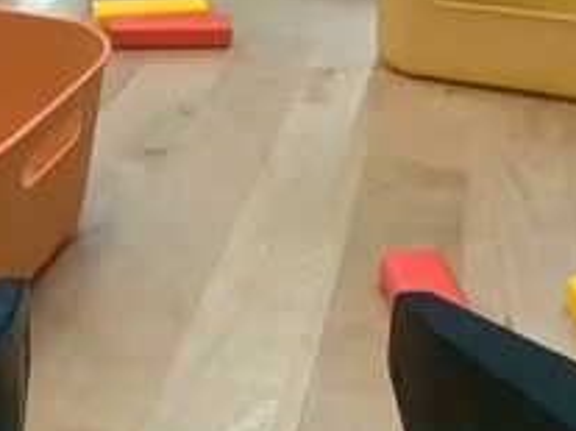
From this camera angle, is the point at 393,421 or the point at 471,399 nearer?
the point at 471,399

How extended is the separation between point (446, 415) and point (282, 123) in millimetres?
394

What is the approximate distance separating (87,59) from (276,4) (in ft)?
1.003

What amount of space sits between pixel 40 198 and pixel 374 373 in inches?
5.20

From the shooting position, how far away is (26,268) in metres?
0.326

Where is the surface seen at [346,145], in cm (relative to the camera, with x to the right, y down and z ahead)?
(2.8, -3.6, 46.6)

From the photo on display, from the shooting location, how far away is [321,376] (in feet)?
1.040

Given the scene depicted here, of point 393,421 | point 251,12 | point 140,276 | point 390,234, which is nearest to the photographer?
point 393,421

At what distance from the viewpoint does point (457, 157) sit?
46.4 centimetres

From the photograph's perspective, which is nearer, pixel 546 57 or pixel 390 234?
pixel 390 234

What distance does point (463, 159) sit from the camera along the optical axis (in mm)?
462

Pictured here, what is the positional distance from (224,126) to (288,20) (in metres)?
0.164

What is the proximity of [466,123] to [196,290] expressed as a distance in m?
0.212

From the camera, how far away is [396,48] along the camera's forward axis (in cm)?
53.8

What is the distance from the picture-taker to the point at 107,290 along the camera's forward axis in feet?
1.133

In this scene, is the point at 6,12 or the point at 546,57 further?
the point at 546,57

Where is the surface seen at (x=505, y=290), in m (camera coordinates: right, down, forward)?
(0.083, 0.029, 0.372)

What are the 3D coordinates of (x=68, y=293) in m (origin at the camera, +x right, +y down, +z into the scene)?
(-0.085, 0.030, 0.341)

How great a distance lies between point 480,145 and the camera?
47.8cm

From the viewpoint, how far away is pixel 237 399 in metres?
0.304

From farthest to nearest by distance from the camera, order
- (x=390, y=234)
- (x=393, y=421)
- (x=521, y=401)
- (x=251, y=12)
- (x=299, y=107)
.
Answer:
(x=251, y=12) > (x=299, y=107) > (x=390, y=234) > (x=393, y=421) > (x=521, y=401)

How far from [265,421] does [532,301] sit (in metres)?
0.128

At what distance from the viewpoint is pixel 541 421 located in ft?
0.262
